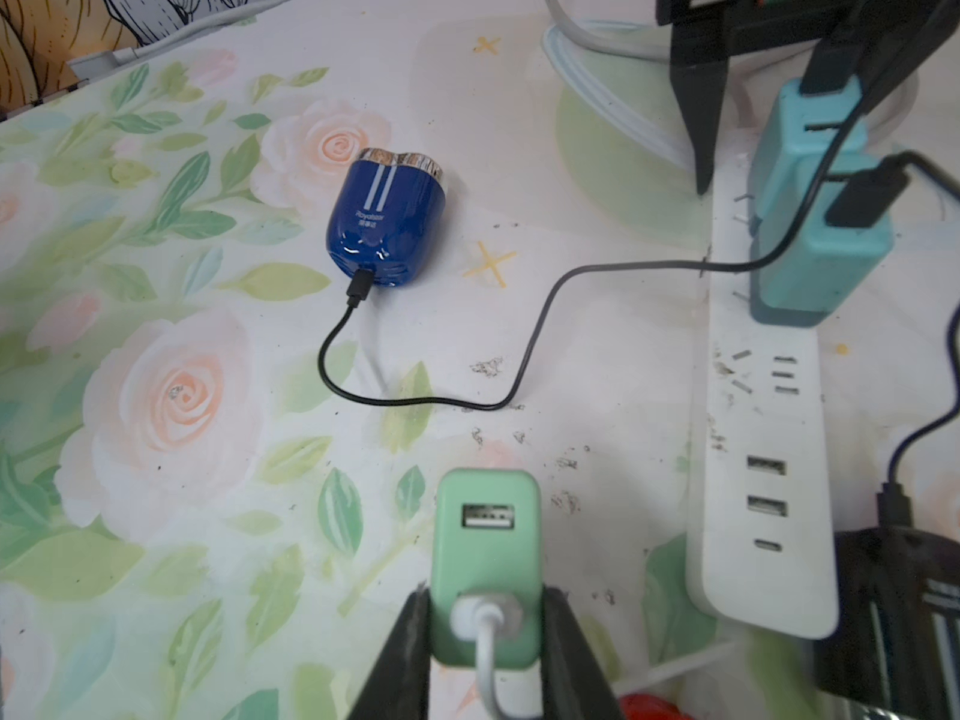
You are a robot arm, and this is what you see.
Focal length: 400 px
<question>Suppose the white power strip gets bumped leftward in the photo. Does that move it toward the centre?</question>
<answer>Yes</answer>
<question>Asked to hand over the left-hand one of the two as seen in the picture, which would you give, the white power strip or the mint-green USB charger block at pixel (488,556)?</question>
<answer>The mint-green USB charger block</answer>
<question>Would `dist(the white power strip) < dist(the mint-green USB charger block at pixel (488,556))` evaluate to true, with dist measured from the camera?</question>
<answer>No</answer>
